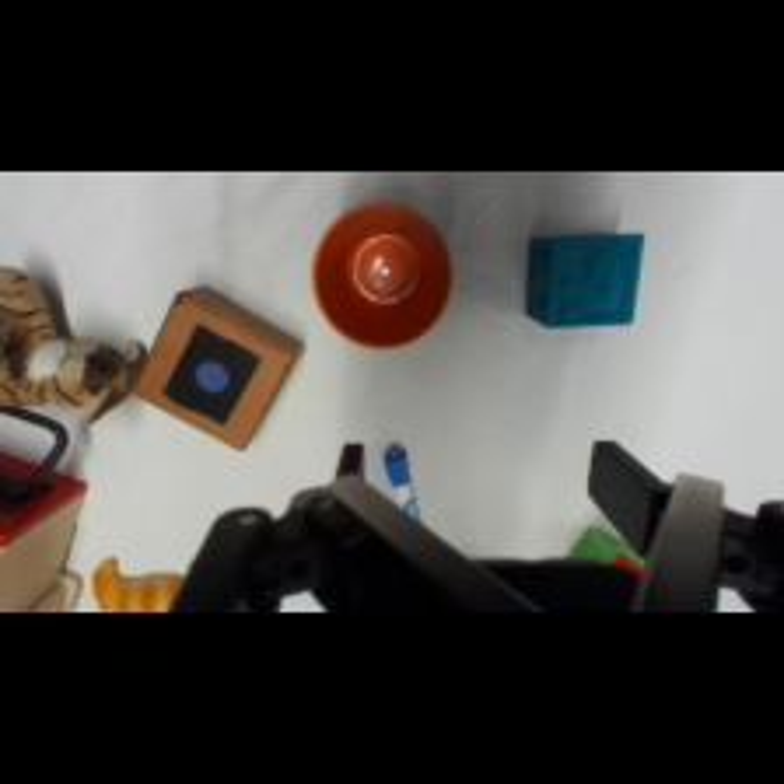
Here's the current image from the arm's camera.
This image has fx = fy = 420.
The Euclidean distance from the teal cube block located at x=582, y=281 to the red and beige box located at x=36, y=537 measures 0.436 m.
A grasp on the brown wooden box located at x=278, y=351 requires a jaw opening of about 0.089 m.
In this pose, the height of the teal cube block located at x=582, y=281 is 0.053 m.
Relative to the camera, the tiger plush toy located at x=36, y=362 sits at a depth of 0.278 m.
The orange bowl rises 0.073 m from the table.
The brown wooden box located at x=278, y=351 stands 0.038 m high.
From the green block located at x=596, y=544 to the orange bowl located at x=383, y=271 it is 0.289 m.
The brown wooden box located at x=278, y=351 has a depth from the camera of 0.294 m.
